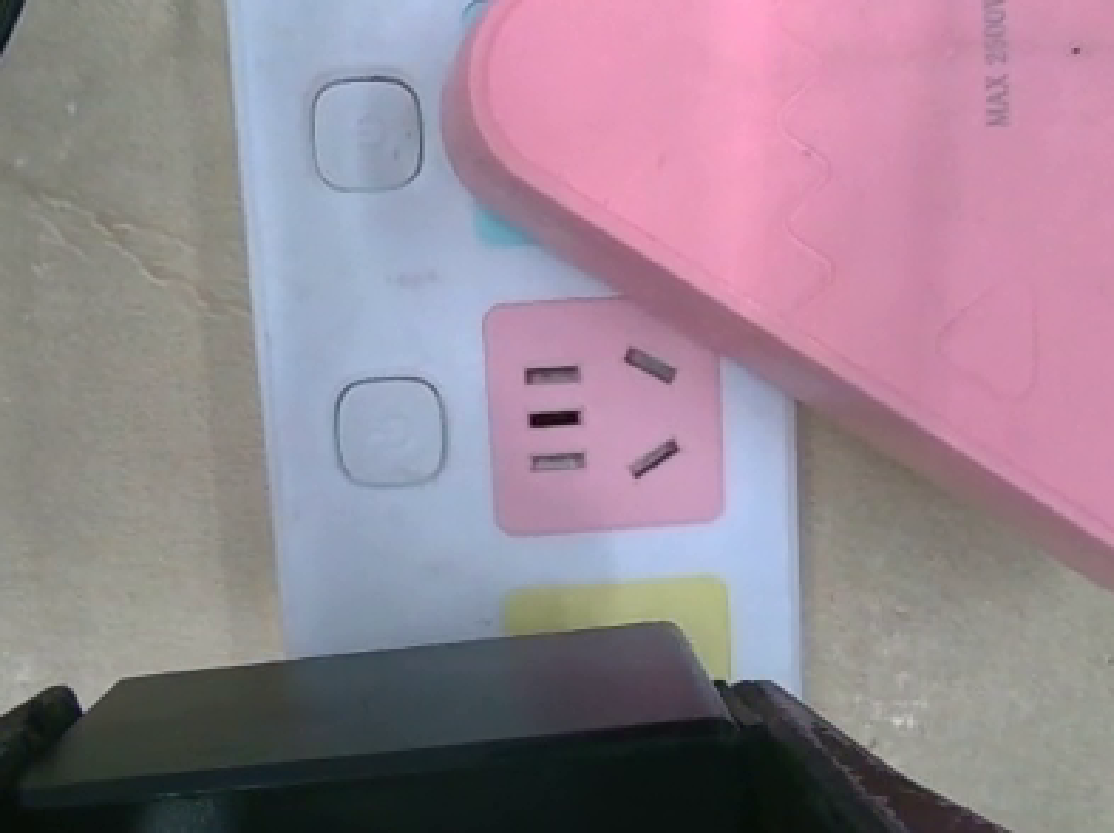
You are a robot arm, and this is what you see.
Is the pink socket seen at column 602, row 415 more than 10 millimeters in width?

yes

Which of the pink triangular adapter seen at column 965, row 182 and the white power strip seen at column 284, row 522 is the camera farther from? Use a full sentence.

Measured from the camera, the farther of the pink triangular adapter seen at column 965, row 182 and the white power strip seen at column 284, row 522 is the white power strip.

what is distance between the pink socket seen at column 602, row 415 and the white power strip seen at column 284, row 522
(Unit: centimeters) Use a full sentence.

From the pink socket seen at column 602, row 415 to the white power strip seen at column 284, row 522 it is 4.9 centimeters.

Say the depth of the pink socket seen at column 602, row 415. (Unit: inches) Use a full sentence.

In camera coordinates, the pink socket seen at column 602, row 415 has a depth of 7.0 inches.

